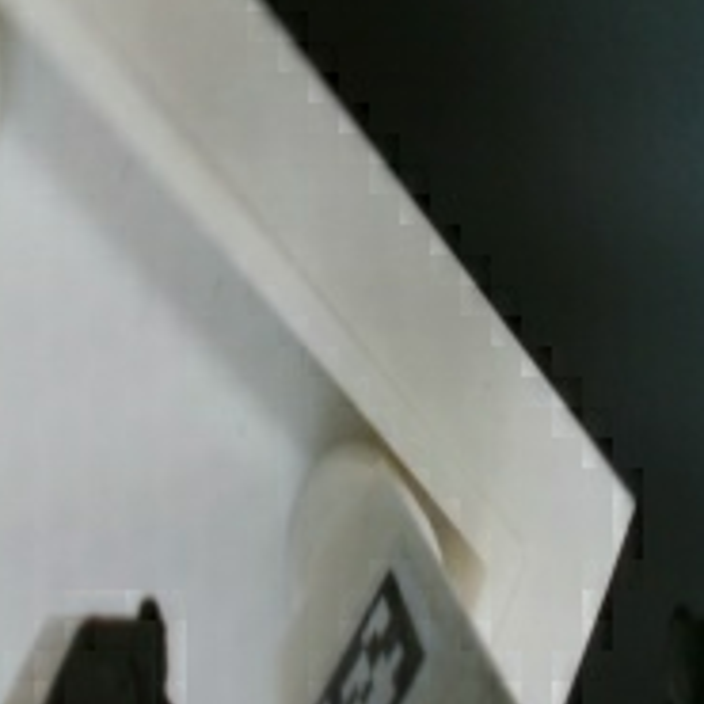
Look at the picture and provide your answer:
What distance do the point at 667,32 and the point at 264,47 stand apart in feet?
0.374

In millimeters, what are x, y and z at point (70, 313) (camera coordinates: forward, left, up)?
(140, 64, 5)

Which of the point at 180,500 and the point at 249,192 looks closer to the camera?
the point at 249,192

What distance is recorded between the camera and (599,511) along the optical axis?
5.43 inches

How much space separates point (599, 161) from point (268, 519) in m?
0.103

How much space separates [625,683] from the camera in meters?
0.176

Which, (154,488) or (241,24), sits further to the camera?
(154,488)

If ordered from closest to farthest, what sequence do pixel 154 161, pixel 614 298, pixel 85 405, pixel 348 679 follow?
pixel 348 679, pixel 154 161, pixel 85 405, pixel 614 298

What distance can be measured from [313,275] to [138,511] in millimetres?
57

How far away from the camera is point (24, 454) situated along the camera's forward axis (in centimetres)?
14.1

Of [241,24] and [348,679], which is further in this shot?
[241,24]

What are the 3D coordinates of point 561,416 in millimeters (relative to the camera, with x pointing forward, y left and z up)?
(135, -47, -8)

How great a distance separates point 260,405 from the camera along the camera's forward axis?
0.149m

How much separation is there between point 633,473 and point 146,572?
133 millimetres

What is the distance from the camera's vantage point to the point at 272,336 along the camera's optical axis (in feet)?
0.487

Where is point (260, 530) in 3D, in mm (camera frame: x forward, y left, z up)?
(152, 23, -25)

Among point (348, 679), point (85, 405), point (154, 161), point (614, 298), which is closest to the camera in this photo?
point (348, 679)

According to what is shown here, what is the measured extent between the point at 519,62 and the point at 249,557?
3.93 inches

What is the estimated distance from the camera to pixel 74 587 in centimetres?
14.5

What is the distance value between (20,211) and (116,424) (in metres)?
0.033

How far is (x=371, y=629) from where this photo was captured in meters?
0.096

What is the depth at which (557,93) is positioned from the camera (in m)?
0.158

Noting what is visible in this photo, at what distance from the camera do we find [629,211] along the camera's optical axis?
0.164 metres
